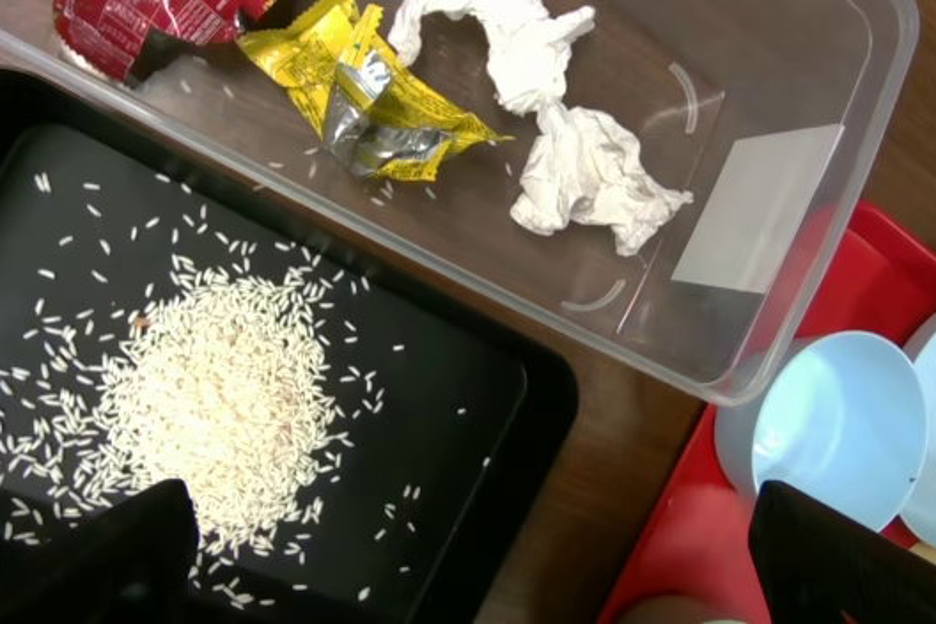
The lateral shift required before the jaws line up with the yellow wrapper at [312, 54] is 7.0 cm to the left.
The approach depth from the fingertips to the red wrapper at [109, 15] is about 16.7 cm.
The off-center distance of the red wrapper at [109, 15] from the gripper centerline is 13.7 cm to the left.
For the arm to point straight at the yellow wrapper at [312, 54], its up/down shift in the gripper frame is 6.1 cm up.
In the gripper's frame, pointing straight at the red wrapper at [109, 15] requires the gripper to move up.
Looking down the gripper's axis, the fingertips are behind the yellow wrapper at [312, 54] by 19.8 cm.
